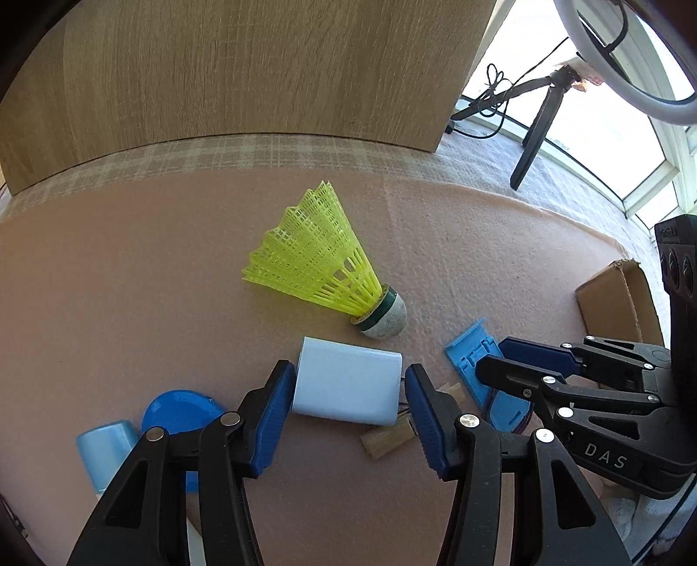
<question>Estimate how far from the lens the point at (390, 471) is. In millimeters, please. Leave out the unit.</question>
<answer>116</answer>
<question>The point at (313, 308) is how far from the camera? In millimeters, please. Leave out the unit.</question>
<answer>144</answer>
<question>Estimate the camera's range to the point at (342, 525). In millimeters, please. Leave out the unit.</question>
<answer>99</answer>
